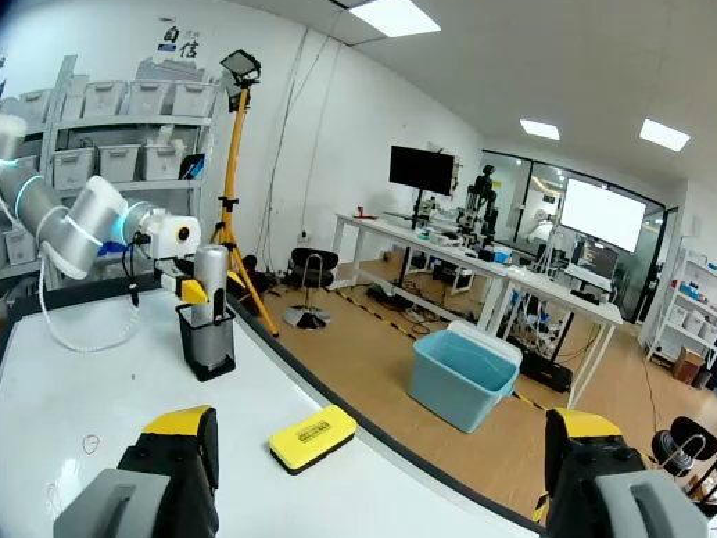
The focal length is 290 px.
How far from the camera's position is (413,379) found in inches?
58.54

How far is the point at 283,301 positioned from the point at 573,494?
2489 millimetres

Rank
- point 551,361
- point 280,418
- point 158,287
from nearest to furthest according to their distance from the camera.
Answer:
point 280,418
point 158,287
point 551,361

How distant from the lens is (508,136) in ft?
15.120

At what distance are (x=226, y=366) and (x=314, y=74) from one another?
9.805 ft

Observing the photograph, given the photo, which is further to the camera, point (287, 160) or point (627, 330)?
point (627, 330)

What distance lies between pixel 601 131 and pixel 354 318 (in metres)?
4.035

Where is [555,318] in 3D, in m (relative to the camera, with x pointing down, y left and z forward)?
(0.547, -2.280, 2.806)

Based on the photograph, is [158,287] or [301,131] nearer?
[158,287]

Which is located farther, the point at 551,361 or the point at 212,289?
the point at 551,361

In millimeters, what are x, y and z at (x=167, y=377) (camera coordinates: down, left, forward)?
(162, 303, 362)

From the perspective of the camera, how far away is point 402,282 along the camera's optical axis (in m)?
3.078

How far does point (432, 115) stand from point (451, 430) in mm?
4178

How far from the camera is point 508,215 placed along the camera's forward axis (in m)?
5.169

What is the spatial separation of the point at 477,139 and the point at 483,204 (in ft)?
7.833

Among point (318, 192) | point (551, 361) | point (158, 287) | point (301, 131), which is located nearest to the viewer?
point (158, 287)

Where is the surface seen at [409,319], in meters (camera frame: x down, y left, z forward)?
(0.438, -0.443, 2.484)

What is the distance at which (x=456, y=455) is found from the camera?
1.127m

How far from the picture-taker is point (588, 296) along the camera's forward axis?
55.22 inches

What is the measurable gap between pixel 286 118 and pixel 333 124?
0.582 meters

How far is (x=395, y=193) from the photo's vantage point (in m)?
3.918

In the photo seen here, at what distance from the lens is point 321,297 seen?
8.613 feet

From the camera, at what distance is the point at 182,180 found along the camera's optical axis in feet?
5.248
